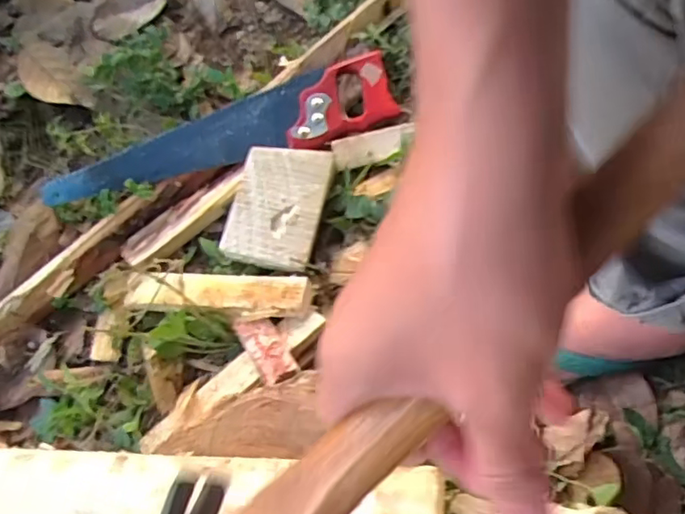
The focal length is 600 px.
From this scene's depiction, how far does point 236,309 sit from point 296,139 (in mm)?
208

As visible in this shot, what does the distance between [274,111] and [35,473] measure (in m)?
0.449

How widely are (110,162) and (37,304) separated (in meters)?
0.177

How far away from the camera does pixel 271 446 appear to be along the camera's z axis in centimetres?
43.4

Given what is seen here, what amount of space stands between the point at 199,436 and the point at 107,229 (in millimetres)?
318

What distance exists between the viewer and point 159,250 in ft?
2.163

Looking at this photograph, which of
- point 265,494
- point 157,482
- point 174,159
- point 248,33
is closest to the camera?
point 265,494

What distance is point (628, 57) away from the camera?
0.899ft

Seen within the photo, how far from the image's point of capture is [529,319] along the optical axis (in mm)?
157

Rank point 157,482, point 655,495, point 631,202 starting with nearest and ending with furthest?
point 631,202 → point 157,482 → point 655,495

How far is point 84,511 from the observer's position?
403 millimetres

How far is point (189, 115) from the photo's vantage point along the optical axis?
0.741 metres

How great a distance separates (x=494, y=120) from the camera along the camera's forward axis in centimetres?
14.8

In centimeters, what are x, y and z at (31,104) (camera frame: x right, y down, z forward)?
(-40.1, -19.7, 77.5)

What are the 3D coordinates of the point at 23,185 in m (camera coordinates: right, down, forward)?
(-0.401, -0.090, 0.753)

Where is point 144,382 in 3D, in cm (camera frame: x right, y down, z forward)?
(-20.2, 12.8, 61.2)

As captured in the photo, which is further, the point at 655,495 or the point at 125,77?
the point at 125,77

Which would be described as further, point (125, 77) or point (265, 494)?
point (125, 77)

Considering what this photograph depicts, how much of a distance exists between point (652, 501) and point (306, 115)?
20.24 inches

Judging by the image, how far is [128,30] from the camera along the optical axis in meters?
0.810

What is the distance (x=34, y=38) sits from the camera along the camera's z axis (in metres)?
0.822

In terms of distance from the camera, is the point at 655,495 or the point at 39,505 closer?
the point at 39,505

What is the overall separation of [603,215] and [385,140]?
514 millimetres
